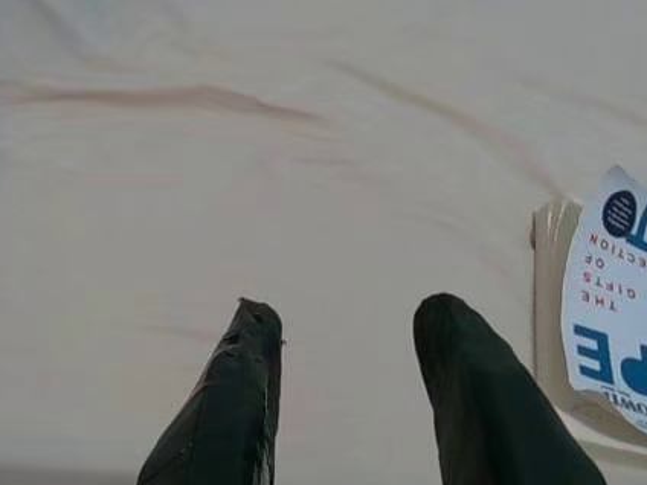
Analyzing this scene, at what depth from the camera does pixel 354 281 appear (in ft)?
1.463

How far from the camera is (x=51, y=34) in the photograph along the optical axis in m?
0.587

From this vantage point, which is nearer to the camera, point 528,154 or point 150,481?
point 150,481

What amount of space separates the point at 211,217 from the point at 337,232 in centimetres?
9.7

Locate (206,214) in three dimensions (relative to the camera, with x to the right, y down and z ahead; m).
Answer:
(-0.090, -0.021, 0.471)

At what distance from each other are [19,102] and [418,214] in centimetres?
35.5

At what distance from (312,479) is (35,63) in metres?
0.445

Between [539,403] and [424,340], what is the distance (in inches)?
1.18

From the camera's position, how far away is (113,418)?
14.67 inches

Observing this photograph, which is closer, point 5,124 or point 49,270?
point 49,270

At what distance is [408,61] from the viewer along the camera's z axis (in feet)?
1.985

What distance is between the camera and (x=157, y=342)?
40.5 cm

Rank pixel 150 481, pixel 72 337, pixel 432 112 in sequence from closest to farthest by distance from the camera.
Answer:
pixel 150 481 → pixel 72 337 → pixel 432 112

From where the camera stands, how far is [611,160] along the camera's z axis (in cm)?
54.2

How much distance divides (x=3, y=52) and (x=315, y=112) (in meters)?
0.297

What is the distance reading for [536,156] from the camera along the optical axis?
539 millimetres

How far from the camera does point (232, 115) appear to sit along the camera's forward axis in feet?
1.771

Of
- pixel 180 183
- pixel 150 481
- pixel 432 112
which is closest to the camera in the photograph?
pixel 150 481

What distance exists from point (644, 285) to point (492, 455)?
0.427 metres

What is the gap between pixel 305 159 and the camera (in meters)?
0.515

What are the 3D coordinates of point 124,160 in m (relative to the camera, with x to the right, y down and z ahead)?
(-0.162, -0.066, 0.498)

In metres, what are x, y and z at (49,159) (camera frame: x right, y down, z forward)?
(-0.222, -0.067, 0.493)

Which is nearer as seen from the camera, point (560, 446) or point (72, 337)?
point (560, 446)
